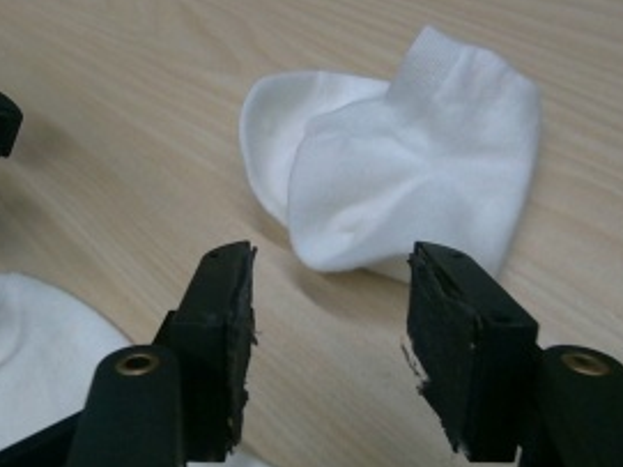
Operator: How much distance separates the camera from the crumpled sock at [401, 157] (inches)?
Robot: About 6.8 inches
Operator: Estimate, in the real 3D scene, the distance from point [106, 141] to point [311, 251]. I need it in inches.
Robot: About 4.4 inches
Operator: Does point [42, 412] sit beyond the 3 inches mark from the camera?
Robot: Yes
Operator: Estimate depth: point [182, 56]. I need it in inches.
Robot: About 9.4 inches
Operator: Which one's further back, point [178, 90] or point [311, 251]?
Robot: Point [178, 90]
